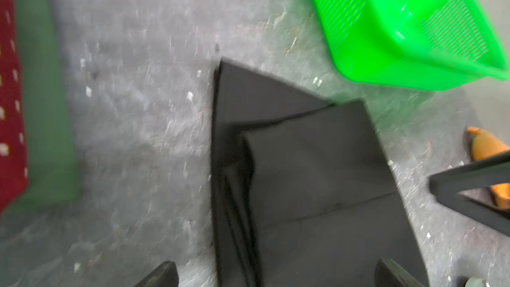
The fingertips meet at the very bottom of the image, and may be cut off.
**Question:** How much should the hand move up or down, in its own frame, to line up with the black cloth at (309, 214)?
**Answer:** 1.4 inches down

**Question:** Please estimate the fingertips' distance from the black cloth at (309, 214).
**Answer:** Around 3.7 inches

